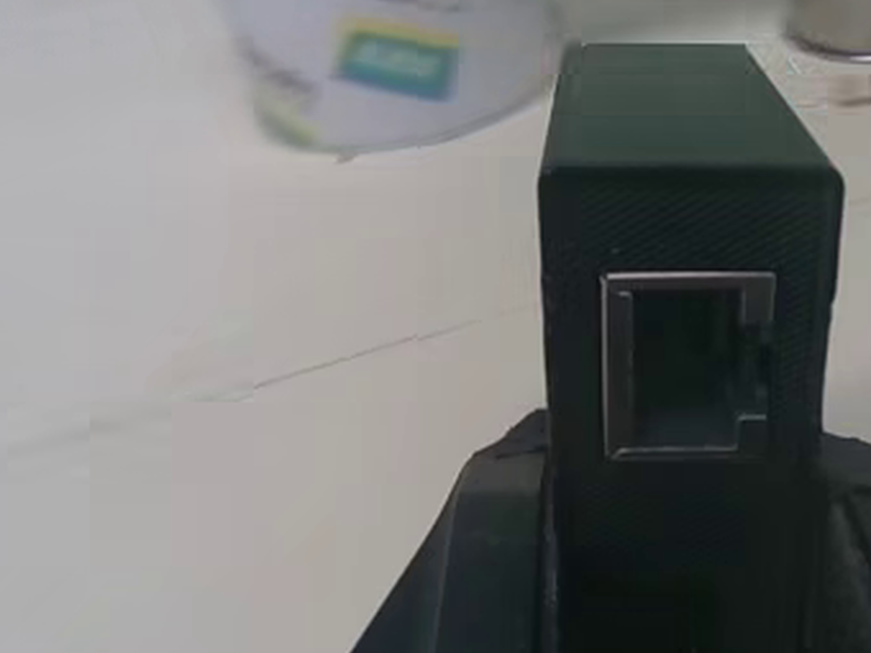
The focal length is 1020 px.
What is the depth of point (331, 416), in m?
0.193
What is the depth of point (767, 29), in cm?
30.8
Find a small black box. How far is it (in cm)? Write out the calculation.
Pixel: (690, 490)
Opposite edges: (549, 427), (821, 427)
Apparent size = 821 - 549 = 272 px
Physical size ≈ 2.0 cm
Distance = focal length × physical size / apparent size = 1020 × 2.0 / 272 = 7.5 cm
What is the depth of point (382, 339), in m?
0.210
